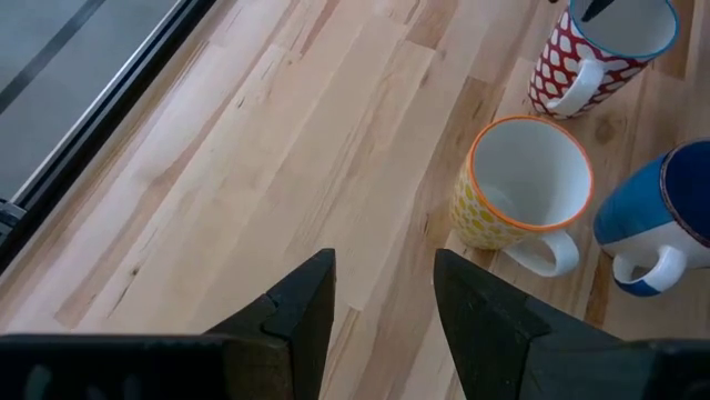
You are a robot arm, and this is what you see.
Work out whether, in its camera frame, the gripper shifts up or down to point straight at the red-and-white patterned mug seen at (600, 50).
In image space, the end effector points at the red-and-white patterned mug seen at (600, 50) after moving up.
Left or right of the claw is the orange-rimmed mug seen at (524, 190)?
To grasp the orange-rimmed mug seen at (524, 190), the jaws have to slide right.
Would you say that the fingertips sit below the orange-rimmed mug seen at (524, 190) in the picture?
Yes.
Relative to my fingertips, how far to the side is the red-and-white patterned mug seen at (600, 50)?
Centering the tool tip on the red-and-white patterned mug seen at (600, 50) calls for a sideways translation of 17.8 centimeters to the right.
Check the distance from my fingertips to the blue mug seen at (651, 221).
The gap from the gripper tips to the blue mug seen at (651, 221) is around 24.9 centimeters.
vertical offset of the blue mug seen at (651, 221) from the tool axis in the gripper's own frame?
The TCP, moving up or down in the gripper's frame to center on the blue mug seen at (651, 221), needs to go 4.4 centimeters down.
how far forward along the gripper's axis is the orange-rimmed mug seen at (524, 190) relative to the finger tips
The approach-axis offset between the TCP and the orange-rimmed mug seen at (524, 190) is 20.4 centimeters.
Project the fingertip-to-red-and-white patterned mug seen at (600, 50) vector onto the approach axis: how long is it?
Only counting the approach direction, the red-and-white patterned mug seen at (600, 50) is forward of the fingertip plane by 20.3 centimeters.
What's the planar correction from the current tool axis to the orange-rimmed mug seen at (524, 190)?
The in-plane displacement from the gripper axis to the orange-rimmed mug seen at (524, 190) amounts to 13.6 centimeters to the right and 4.2 centimeters down.
